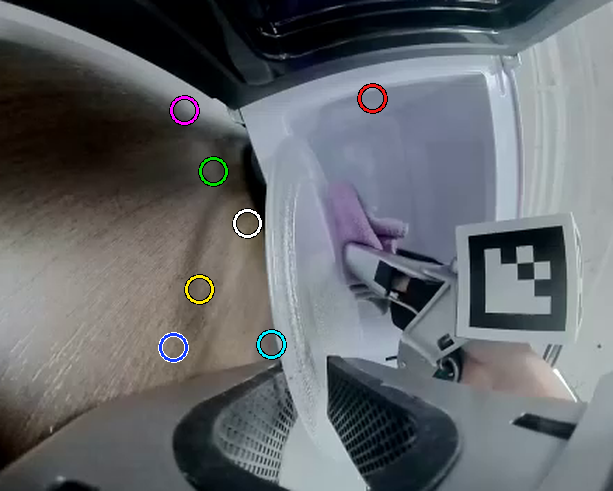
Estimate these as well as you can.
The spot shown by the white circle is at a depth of 17 cm.
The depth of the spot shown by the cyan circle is 16 cm.
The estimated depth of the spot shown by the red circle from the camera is 30 cm.
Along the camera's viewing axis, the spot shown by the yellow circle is 10 cm out.
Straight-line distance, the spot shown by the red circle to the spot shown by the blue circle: 40 cm.
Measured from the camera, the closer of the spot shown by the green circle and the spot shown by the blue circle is the spot shown by the blue circle.
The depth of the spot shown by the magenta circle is 12 cm.
